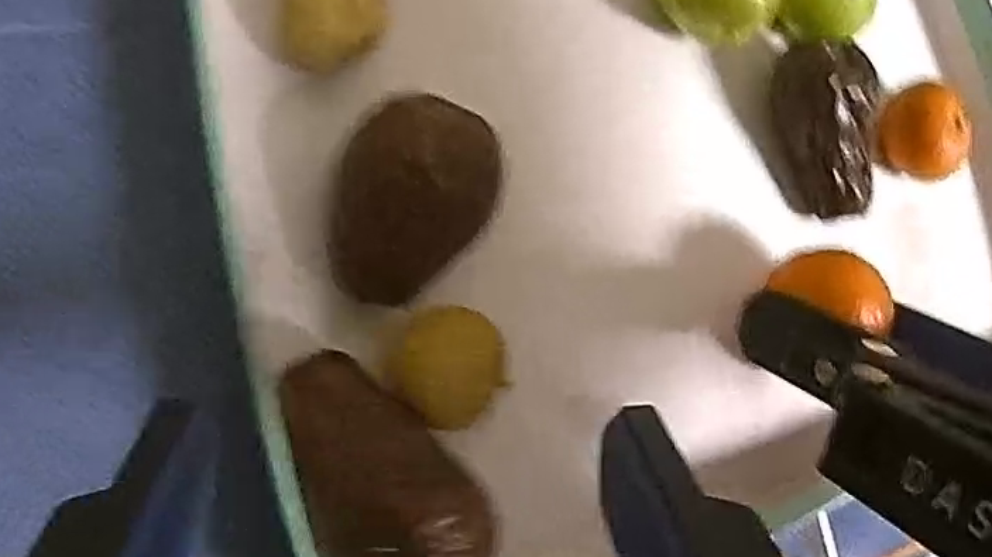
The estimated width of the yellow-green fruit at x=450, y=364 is 2 centimetres.
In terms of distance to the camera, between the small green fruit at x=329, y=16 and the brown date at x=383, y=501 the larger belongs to the small green fruit.
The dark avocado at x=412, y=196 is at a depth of 16 centimetres.
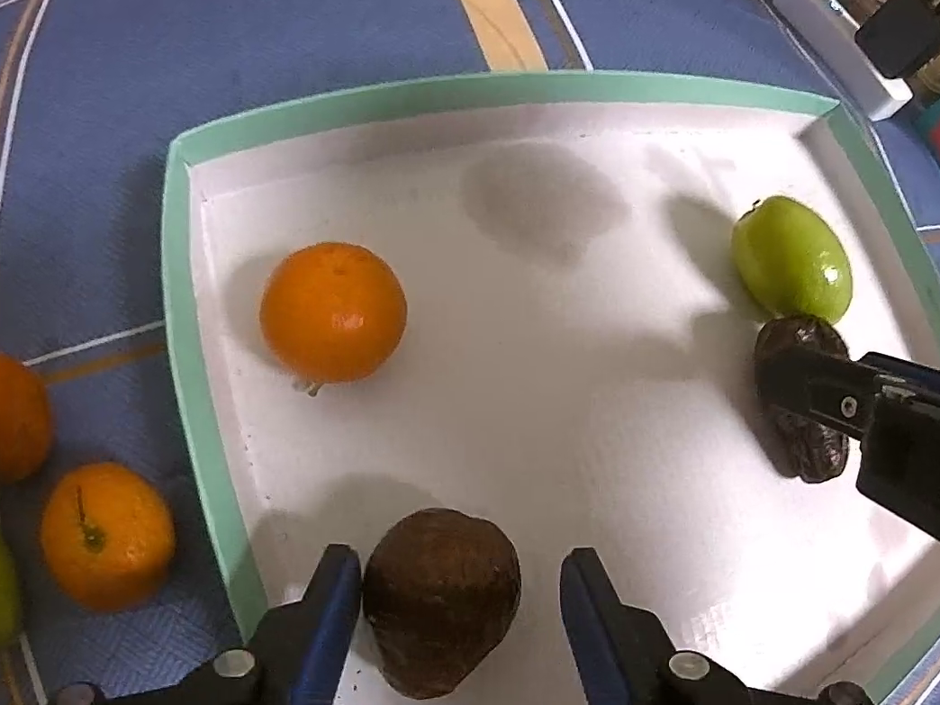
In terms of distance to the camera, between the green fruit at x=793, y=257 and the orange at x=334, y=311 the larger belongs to the green fruit.
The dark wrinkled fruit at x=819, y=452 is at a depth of 14 centimetres.
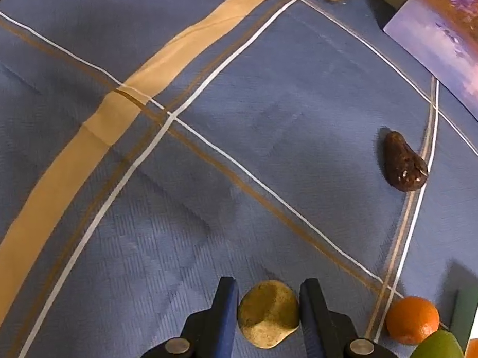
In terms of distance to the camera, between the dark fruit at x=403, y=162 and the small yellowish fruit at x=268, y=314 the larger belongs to the dark fruit.
